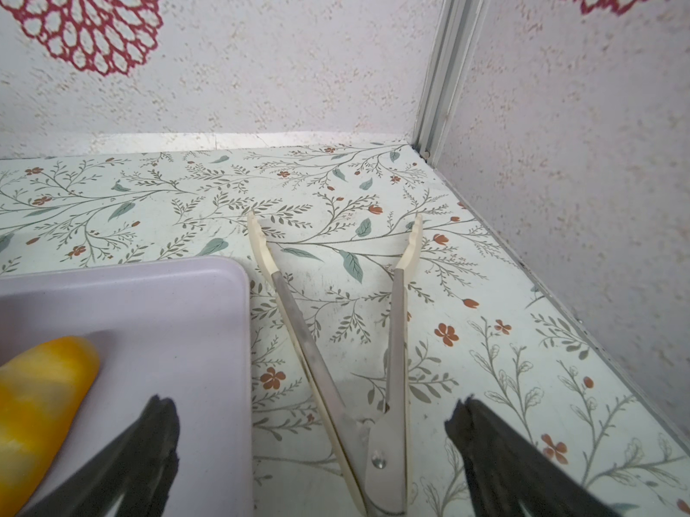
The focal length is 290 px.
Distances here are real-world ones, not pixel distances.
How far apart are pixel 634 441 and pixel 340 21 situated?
479 mm

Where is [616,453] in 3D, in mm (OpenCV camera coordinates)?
(151, 103, 178)

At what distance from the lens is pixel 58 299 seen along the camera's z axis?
0.200 metres

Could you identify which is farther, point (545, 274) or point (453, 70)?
point (453, 70)

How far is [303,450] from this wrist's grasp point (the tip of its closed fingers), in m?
0.082

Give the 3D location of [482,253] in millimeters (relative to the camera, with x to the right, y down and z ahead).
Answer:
(129, -4, 288)

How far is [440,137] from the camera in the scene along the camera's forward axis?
48.4cm

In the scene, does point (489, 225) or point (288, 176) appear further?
point (489, 225)

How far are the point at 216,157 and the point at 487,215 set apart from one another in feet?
1.235

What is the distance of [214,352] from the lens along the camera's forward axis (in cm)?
18.8

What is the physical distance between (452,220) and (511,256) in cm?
6.4

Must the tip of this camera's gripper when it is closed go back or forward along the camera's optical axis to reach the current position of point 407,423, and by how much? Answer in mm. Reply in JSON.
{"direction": "forward", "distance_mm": 34}

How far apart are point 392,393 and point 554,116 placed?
0.321 metres

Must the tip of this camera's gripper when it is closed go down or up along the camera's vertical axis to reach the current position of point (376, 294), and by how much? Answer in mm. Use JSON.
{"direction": "up", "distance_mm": 21}

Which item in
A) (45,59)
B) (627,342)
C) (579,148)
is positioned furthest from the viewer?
(45,59)

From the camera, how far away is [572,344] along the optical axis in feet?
0.741

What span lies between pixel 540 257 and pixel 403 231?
163 millimetres

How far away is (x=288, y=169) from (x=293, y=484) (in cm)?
31.3

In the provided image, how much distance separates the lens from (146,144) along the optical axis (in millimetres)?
404

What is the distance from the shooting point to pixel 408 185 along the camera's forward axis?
0.367 meters

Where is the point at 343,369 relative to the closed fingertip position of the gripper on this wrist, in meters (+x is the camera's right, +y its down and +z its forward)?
(0.007, 0.020, 0.098)

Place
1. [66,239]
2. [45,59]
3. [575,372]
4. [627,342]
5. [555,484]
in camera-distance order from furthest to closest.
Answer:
[45,59] > [627,342] > [66,239] > [575,372] > [555,484]

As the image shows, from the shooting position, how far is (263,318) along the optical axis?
8.39 inches

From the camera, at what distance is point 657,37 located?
0.755 ft

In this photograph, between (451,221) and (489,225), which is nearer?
(451,221)

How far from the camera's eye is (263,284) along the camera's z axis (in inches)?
9.24

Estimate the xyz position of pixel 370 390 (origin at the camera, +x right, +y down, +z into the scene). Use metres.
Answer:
(0.015, 0.077, 0.186)
